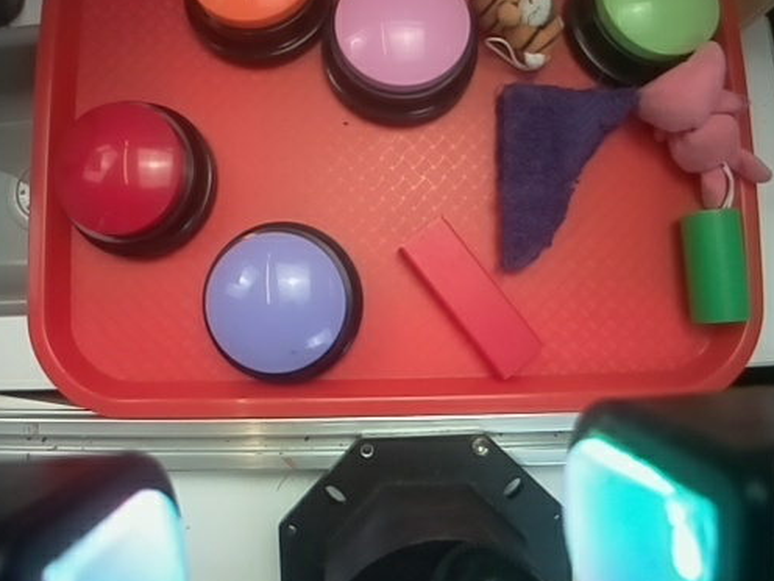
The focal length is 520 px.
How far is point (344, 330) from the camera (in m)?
0.258
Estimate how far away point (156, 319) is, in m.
0.284
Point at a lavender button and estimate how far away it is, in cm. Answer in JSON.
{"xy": [281, 297], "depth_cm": 24.9}
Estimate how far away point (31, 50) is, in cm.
29.6
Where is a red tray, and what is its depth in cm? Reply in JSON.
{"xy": [78, 341], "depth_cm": 28.3}
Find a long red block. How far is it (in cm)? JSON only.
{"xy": [470, 297], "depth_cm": 27.1}
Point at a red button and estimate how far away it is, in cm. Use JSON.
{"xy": [128, 172], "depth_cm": 25.2}
